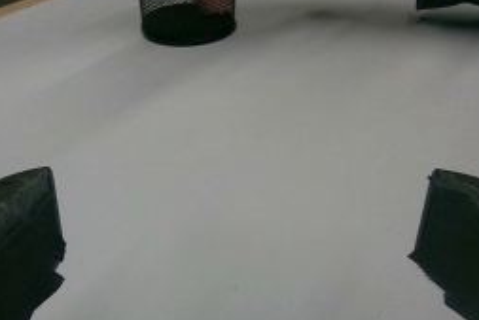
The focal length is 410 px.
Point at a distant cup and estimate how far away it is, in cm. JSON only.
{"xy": [186, 10], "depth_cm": 34.9}
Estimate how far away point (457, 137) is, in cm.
23.2
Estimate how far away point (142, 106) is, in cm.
27.0
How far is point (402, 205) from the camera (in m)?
0.193
